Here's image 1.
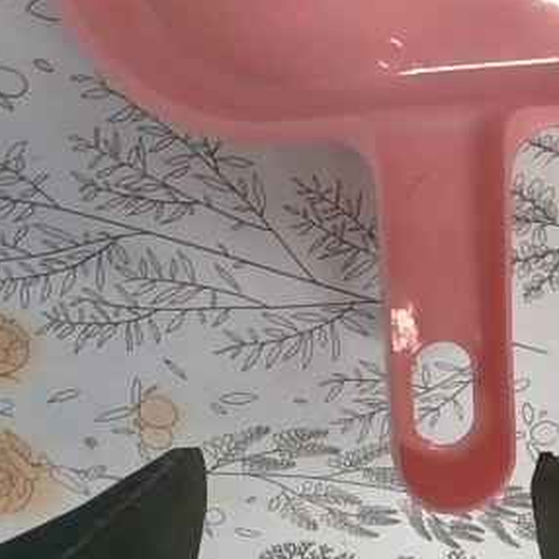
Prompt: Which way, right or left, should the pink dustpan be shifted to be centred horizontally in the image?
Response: left

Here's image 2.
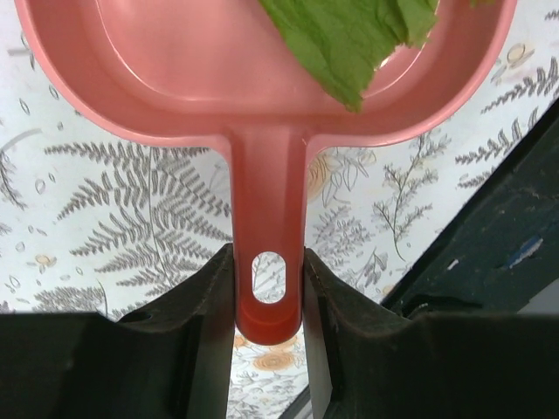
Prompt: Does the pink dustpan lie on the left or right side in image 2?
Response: left

